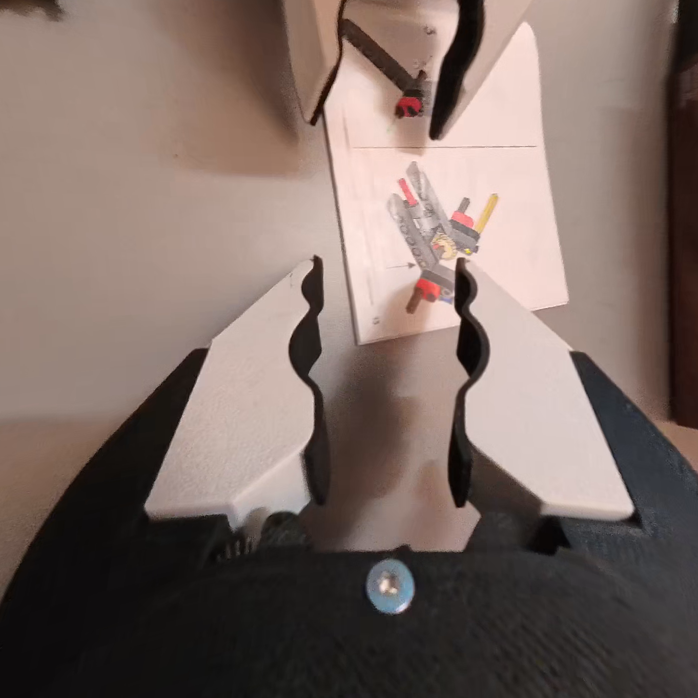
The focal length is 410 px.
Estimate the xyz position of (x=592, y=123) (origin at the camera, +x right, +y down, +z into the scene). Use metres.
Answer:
(0.123, -0.114, 0.183)

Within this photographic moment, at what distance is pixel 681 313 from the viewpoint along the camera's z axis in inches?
7.61

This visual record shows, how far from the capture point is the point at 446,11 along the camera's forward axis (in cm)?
15.8

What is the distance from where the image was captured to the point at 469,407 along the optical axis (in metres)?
0.078

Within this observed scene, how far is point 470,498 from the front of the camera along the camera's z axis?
7.8 cm

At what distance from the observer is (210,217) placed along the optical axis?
14.4cm

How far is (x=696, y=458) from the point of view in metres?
0.211

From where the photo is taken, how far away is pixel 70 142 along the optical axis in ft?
0.435

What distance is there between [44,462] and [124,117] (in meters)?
0.110

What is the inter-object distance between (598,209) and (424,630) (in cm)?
20.6

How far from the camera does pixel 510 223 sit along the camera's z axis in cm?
17.4

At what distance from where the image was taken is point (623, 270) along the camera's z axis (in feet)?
0.633

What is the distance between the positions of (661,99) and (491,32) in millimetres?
153

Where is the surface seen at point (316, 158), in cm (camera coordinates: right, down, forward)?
(-1.1, -7.4, 15.1)

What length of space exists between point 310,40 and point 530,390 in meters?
0.114

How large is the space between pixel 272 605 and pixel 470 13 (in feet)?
0.511

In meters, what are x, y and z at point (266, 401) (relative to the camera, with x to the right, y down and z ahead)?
(-0.015, 0.009, 0.083)
